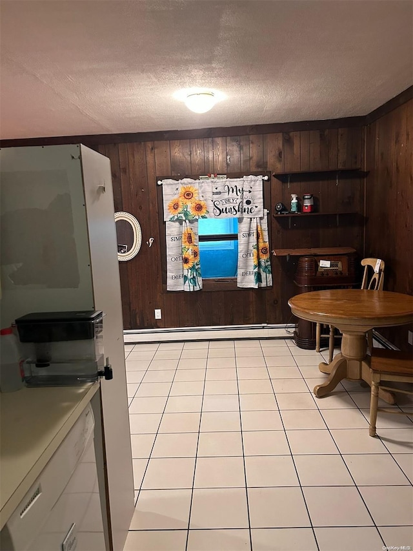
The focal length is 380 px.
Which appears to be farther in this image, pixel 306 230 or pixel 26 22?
pixel 306 230

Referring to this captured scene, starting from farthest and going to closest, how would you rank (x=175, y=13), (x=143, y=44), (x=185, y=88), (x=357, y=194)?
(x=357, y=194) > (x=185, y=88) > (x=143, y=44) > (x=175, y=13)

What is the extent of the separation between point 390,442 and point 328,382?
2.23 ft

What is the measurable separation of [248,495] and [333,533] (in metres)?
0.45

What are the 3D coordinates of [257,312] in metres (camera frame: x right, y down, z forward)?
(0.62, 0.45, 4.59)

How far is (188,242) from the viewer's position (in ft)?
14.6

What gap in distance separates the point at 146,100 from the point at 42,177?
6.76 ft

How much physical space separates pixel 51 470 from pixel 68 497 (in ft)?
0.51

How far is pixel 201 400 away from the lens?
10.1ft

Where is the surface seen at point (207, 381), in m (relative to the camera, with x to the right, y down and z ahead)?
(0.01, 0.96, 3.43)

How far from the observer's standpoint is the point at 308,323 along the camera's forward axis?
13.4 feet

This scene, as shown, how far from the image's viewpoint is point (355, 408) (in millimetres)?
2824

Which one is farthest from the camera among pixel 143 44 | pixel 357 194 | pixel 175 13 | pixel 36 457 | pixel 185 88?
pixel 357 194

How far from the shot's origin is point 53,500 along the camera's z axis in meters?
1.06

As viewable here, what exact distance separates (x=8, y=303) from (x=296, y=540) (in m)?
1.64

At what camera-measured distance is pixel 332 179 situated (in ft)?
14.2

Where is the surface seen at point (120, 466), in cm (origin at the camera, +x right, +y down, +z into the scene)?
(-39, 88, 175)

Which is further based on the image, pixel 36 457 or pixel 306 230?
pixel 306 230

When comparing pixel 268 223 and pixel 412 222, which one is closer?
pixel 412 222

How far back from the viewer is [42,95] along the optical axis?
2879 millimetres

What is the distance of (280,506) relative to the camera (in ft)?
6.35

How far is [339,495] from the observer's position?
1991 millimetres

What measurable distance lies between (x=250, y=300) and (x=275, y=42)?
2.92 m
